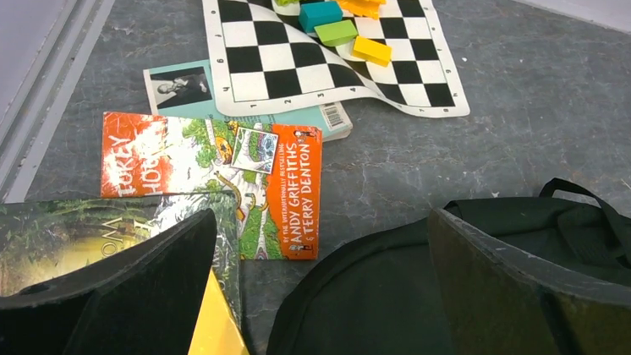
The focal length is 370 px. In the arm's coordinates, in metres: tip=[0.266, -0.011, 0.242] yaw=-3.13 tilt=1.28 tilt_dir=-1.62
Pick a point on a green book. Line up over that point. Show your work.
Green book: at (64, 239)
Going straight down, the gripper lands at: (276, 281)
Offset right in the image ≈ -0.177 m
Offset up in the image ≈ 0.024 m
Image right, in the arm's axes = (cos(yaw), sin(yaw)) = (cos(-3.13), sin(-3.13)) = (-1.000, -0.012)
Image up, in the arm's axes = (-sin(yaw), cos(yaw)) = (0.012, -1.000)
Move = offset right · image right + offset up · image up = -0.177 · (-1.000, -0.012) + 0.024 · (0.012, -1.000) = (0.177, -0.022) m
Target = tip + move = (0.266, -0.011) + (0.177, -0.022) = (0.443, -0.033) m
Length of the move = √(0.177² + (-0.022)²) = 0.178 m
Lined up to begin with (within 0.02 m)? 0.178 ≥ 0.02, so no
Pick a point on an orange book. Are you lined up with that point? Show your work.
Orange book: at (215, 185)
Going straight down, the gripper lands at: (276, 281)
Offset right in the image ≈ -0.063 m
Offset up in the image ≈ 0.080 m
Image right, in the arm's axes = (cos(yaw), sin(yaw)) = (cos(-3.13), sin(-3.13)) = (-1.000, -0.012)
Image up, in the arm's axes = (-sin(yaw), cos(yaw)) = (0.012, -1.000)
Move = offset right · image right + offset up · image up = -0.063 · (-1.000, -0.012) + 0.080 · (0.012, -1.000) = (0.064, -0.079) m
Target = tip + move = (0.266, -0.011) + (0.064, -0.079) = (0.330, -0.090) m
Length of the move = √(0.064² + (-0.079)²) = 0.102 m
Lined up (within 0.02 m)? 0.102 ≥ 0.02, so no
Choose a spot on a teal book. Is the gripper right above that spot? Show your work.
Teal book: at (183, 87)
Going straight down, the gripper lands at: (276, 281)
Offset right in the image ≈ -0.110 m
Offset up in the image ≈ 0.192 m
Image right, in the arm's axes = (cos(yaw), sin(yaw)) = (cos(-3.13), sin(-3.13)) = (-1.000, -0.012)
Image up, in the arm's axes = (-sin(yaw), cos(yaw)) = (0.012, -1.000)
Move = offset right · image right + offset up · image up = -0.110 · (-1.000, -0.012) + 0.192 · (0.012, -1.000) = (0.112, -0.191) m
Target = tip + move = (0.266, -0.011) + (0.112, -0.191) = (0.378, -0.202) m
Length of the move = √(0.112² + (-0.191)²) = 0.221 m
Lined up (within 0.02 m)? 0.221 ≥ 0.02, so no
